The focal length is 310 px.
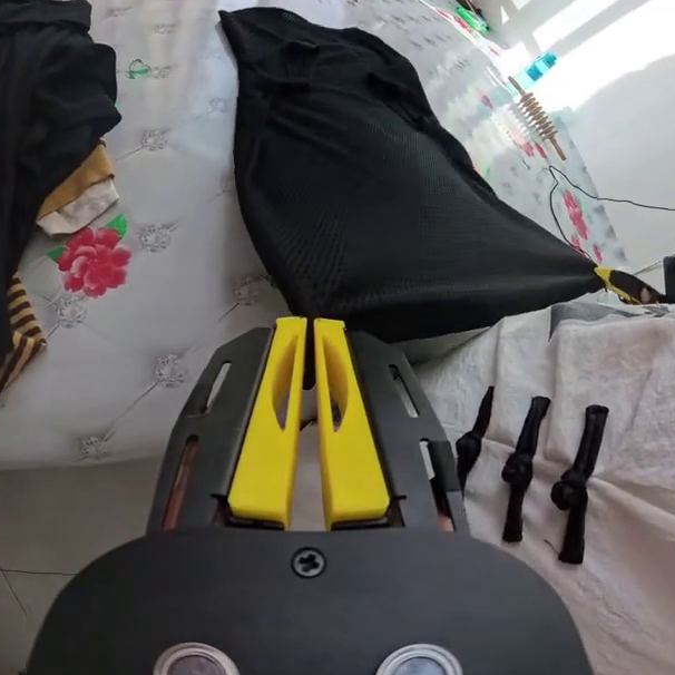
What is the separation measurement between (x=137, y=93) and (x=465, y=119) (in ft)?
2.671

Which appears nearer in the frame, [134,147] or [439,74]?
[134,147]

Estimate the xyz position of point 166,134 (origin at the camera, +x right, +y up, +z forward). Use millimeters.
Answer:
(-234, 279, 334)

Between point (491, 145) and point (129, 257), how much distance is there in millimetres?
957

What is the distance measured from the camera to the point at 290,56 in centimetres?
44.1

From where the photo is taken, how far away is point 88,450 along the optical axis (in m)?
0.265

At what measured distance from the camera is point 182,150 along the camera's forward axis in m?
0.344

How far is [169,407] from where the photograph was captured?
12.06 inches

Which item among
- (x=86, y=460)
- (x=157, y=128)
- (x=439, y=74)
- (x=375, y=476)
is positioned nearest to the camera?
(x=375, y=476)

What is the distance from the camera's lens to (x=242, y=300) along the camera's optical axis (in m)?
0.361

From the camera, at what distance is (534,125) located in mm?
1031

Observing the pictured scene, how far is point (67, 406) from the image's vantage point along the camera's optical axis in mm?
253

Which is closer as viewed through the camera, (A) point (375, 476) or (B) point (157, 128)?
(A) point (375, 476)

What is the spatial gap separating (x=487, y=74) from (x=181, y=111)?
128.9 centimetres

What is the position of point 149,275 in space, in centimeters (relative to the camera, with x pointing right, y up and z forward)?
(-21.4, 6.9, 31.3)

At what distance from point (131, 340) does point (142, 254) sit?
10.1 centimetres

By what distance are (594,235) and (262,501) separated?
1.707 metres

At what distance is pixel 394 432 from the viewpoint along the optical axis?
0.080 meters

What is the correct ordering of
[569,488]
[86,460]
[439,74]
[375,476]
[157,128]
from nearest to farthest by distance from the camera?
[375,476], [569,488], [86,460], [157,128], [439,74]

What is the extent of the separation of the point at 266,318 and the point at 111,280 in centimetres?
18.9

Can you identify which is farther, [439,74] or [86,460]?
[439,74]

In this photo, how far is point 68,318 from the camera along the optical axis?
0.860 ft

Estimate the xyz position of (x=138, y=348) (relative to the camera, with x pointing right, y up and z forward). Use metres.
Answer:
(-0.215, -0.014, 0.298)
